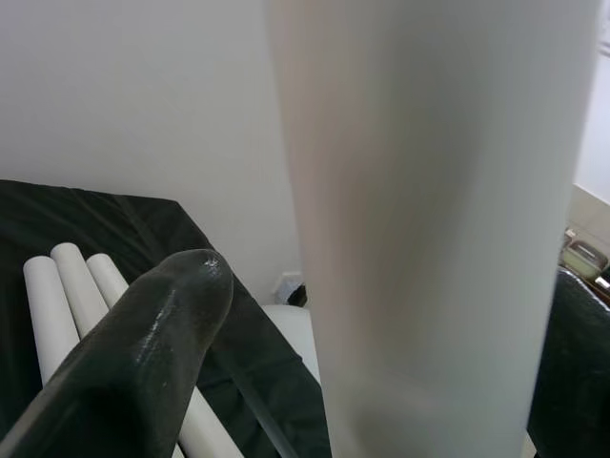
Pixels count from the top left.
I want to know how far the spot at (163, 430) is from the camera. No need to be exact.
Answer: 6 centimeters
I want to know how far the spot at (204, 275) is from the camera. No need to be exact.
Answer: 8 centimeters
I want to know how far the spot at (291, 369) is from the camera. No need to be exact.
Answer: 43 centimeters
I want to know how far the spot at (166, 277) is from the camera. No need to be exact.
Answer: 8 centimeters
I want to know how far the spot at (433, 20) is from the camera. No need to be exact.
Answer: 4 centimeters
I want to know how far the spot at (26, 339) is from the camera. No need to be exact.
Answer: 30 centimeters
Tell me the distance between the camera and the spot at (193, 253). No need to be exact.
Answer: 9 centimeters
